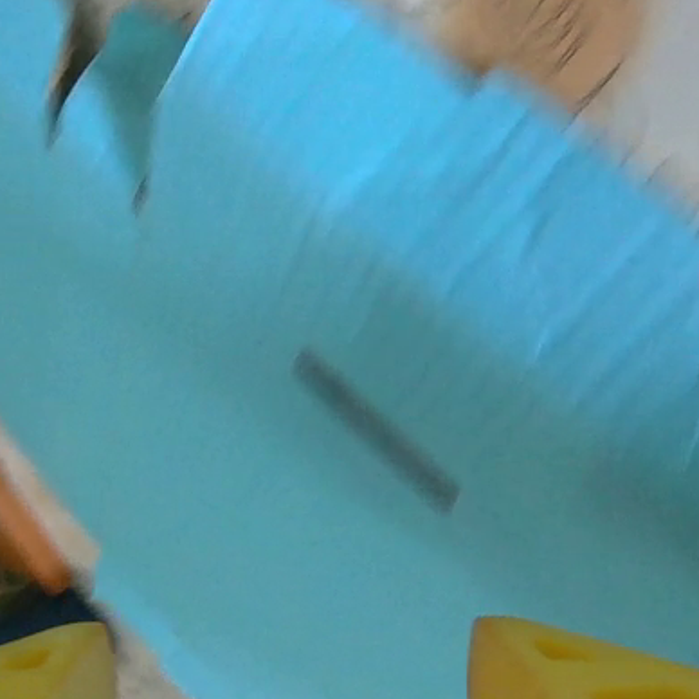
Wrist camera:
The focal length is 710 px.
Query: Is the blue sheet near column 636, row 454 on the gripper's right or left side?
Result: Right, I think.
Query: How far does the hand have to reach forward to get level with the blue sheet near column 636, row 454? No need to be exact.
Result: It's 2 centimeters.
